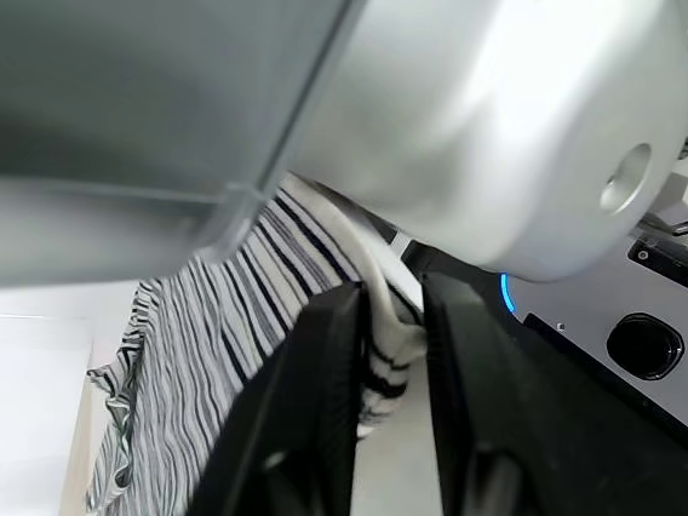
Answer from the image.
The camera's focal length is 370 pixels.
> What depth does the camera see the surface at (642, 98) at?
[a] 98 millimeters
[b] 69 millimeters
a
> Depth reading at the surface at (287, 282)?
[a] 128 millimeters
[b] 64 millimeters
a
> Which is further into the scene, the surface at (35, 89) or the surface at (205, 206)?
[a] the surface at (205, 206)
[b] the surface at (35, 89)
a
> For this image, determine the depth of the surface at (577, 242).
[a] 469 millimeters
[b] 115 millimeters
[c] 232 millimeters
b
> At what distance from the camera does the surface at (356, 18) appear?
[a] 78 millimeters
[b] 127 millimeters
a
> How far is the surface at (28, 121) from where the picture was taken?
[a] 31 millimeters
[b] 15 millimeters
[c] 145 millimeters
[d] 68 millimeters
d
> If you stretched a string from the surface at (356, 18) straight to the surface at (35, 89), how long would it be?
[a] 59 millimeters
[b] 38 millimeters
a
